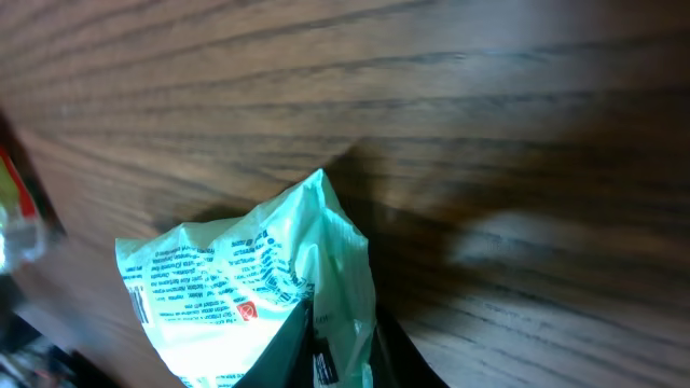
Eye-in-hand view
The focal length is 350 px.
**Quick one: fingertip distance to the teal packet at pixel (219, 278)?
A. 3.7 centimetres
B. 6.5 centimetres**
A. 3.7 centimetres

